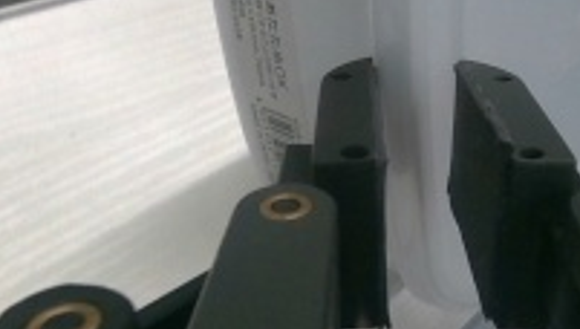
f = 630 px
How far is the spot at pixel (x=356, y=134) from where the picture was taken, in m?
It's about 0.087m away.
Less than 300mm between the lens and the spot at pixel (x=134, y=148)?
no
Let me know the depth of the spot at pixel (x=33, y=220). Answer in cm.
Close to 39.8cm.
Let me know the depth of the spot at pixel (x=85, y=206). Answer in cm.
Maybe 41.0cm.
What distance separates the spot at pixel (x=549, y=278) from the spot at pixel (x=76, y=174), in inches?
About 15.2in apart.
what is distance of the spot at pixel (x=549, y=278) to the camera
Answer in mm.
The spot at pixel (x=549, y=278) sits about 78mm away.
